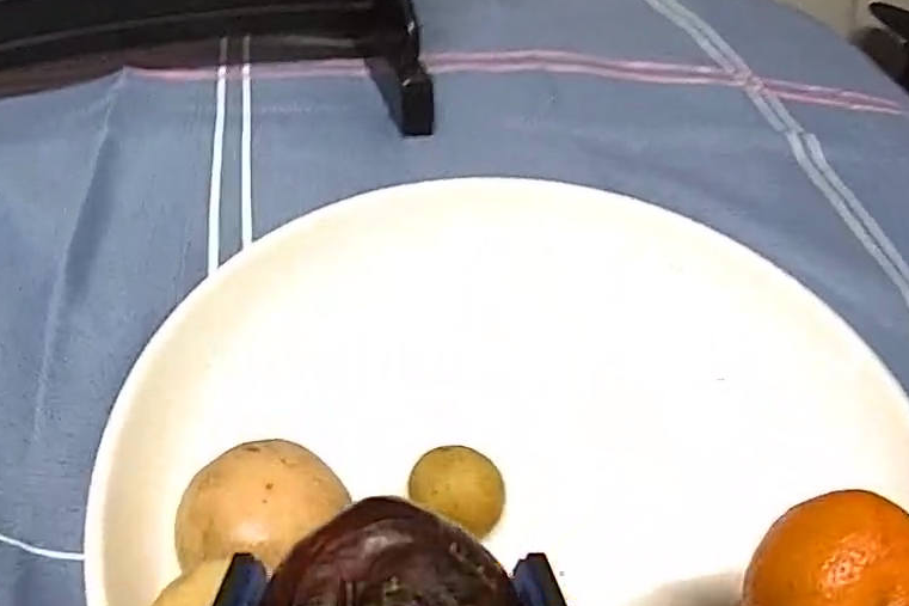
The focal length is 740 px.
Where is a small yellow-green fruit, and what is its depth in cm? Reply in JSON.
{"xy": [456, 485], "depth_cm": 18.3}
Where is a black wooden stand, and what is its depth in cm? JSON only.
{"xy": [74, 20], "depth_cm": 31.9}
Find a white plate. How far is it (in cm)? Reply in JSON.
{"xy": [626, 340], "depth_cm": 24.8}
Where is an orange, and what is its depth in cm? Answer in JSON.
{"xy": [839, 593], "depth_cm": 15.6}
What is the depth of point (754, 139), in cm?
35.1
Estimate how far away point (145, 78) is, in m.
0.353
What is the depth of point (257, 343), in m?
0.218
